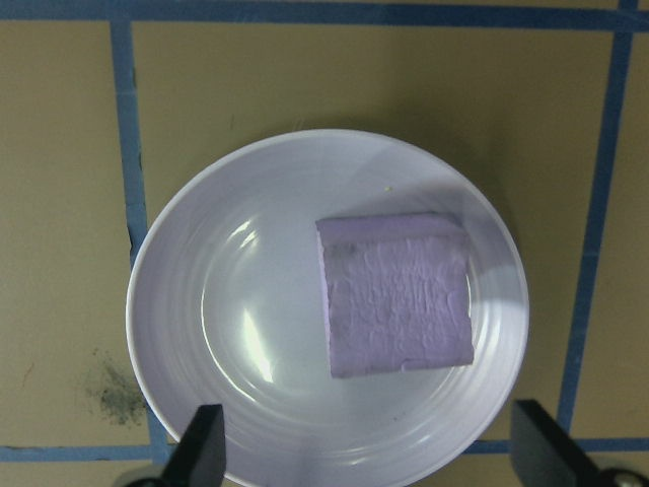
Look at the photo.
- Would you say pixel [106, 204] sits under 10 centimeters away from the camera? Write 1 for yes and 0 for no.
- 0
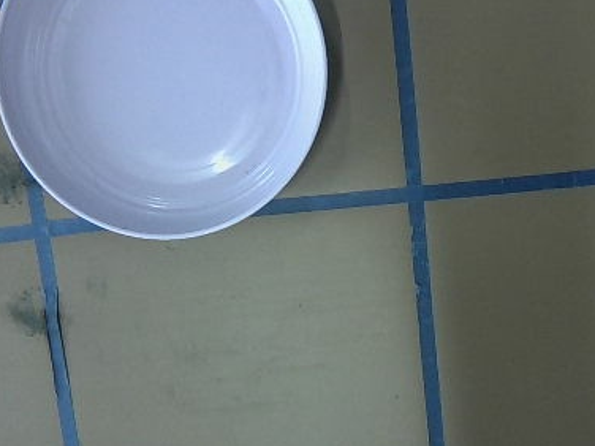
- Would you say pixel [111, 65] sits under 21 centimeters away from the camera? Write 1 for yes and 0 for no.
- 0
